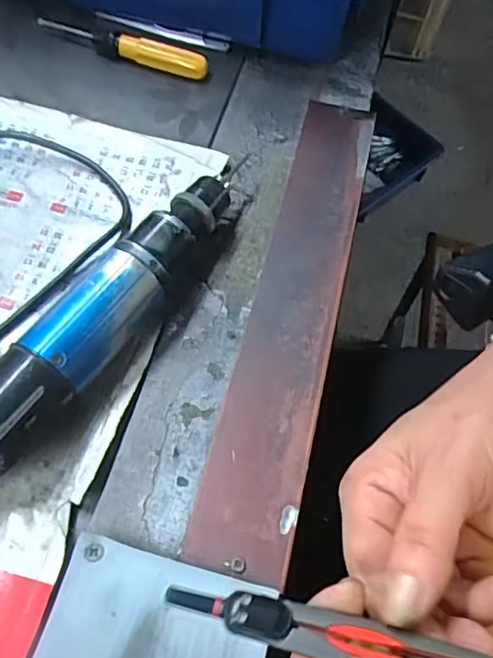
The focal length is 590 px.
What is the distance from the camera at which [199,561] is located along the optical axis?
0.878 feet

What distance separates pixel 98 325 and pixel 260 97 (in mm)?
230

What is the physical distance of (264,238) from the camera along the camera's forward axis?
0.369 meters

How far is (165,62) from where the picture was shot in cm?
43.7

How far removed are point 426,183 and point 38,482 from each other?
45.53 inches

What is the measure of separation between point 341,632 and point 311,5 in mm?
386

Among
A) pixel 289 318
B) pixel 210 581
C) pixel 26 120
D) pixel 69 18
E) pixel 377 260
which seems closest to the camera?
pixel 210 581

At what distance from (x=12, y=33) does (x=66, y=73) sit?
0.182ft

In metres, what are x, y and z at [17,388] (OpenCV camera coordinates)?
(-0.103, 0.027, 0.268)

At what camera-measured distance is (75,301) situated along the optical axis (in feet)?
0.958

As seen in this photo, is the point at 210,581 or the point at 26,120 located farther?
the point at 26,120

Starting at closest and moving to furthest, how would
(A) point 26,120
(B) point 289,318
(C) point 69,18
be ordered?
(B) point 289,318, (A) point 26,120, (C) point 69,18

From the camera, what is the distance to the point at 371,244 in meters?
1.198

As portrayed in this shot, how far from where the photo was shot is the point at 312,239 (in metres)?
0.370

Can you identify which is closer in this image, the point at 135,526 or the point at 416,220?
the point at 135,526

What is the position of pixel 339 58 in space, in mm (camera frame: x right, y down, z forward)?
(68, -198, 449)

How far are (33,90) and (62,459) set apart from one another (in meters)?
0.274

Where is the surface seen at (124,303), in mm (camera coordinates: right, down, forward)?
(-61, -12, 299)

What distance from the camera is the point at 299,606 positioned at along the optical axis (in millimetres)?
201

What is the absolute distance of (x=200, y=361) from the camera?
1.066 ft

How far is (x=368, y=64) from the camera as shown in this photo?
45.9 centimetres

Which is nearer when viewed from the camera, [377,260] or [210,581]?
[210,581]

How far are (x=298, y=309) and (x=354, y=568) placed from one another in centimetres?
15.7
